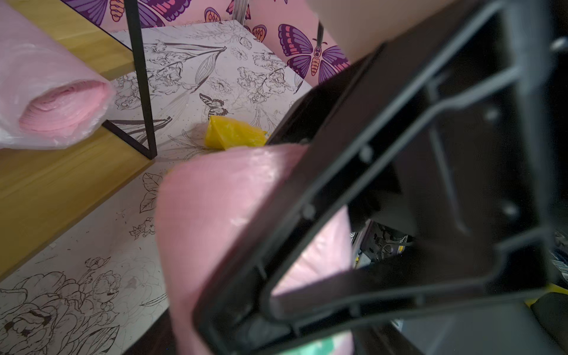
- depth at point [86, 274]: 24.3 centimetres
- point [208, 100] depth: 47.2 centimetres
- range delta point [128, 248] minus point [293, 124]: 18.4 centimetres
